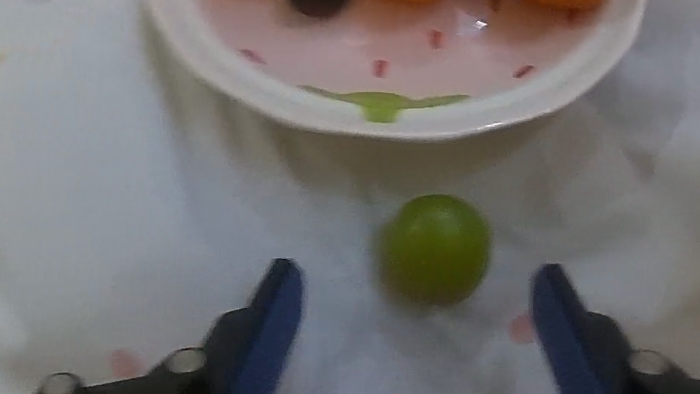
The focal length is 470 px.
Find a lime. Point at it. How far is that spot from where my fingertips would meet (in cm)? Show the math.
Where the fingertips would meet: pixel (414, 274), depth ~ 13.1 cm
Lime: pixel (435, 248), depth ~ 12.6 cm
Ahead = object depth - fingertip depth = 12.6 - 13.1 = -0.5 cm
Right of the fingertips ~ 0.6 cm
Down from the fingertips ~ -0.8 cm
Total distance = sqrt(ahead**2 + right**2 + down**2) = sqrt((-0.5)**2 + 0.6**2 + (-0.8)**2) = 1.1 cm
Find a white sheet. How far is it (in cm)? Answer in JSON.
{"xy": [36, 121], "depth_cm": 12.4}
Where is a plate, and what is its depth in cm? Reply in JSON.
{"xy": [563, 99], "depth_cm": 13.3}
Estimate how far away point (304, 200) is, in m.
0.140
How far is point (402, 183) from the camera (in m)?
0.147
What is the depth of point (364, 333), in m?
0.132
